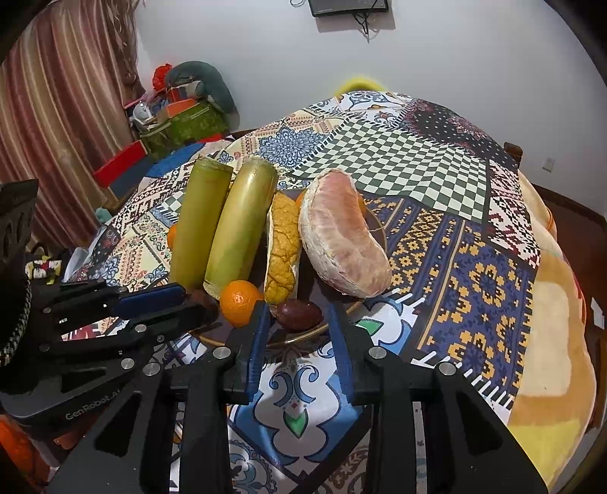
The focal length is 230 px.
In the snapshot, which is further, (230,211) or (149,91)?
(149,91)

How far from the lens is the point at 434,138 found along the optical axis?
327 mm

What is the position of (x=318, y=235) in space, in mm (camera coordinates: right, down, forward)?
(12, -10, 137)

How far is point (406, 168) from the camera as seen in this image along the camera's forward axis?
275 mm

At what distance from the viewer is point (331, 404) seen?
0.11 metres

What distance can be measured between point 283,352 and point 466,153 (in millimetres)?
395

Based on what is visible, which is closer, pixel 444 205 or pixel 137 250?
pixel 444 205

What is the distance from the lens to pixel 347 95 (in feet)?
1.41

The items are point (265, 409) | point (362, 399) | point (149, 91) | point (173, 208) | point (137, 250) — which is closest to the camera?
point (362, 399)

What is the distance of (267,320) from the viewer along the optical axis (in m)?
0.10

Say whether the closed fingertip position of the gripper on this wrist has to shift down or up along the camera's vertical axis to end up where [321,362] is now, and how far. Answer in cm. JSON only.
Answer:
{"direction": "down", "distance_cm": 3.1}

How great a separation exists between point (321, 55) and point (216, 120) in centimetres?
85.8

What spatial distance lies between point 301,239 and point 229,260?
5.4 cm

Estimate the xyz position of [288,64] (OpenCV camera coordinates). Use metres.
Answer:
(-0.046, -1.100, 1.052)

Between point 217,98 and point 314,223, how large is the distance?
161.9cm

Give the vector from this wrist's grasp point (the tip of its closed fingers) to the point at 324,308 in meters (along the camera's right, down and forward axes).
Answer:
(0.017, 0.000, 0.018)

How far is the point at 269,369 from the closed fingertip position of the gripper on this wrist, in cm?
4.6

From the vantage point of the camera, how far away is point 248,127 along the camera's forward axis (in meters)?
1.52

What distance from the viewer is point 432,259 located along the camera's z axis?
0.17 m

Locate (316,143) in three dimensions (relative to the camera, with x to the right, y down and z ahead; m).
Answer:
(0.034, -0.183, 0.368)

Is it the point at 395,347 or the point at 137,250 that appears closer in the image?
the point at 395,347

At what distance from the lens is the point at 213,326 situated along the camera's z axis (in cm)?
15.1

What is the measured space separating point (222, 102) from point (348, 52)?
2.905 feet

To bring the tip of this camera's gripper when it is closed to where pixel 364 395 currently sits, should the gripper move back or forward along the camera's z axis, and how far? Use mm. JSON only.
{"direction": "back", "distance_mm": 66}

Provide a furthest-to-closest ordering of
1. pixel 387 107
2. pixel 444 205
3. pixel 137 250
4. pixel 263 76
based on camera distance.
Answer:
pixel 263 76 → pixel 387 107 → pixel 137 250 → pixel 444 205

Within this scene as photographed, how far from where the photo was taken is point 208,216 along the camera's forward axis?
17.1cm

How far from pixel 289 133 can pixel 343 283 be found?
0.38 metres
